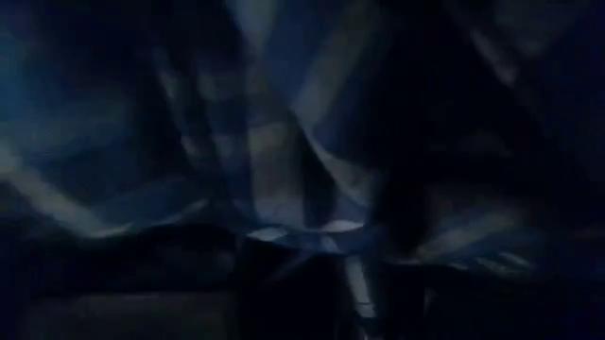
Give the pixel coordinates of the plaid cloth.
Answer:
(283, 170)

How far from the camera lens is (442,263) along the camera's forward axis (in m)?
0.064

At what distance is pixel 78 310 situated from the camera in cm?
3.6
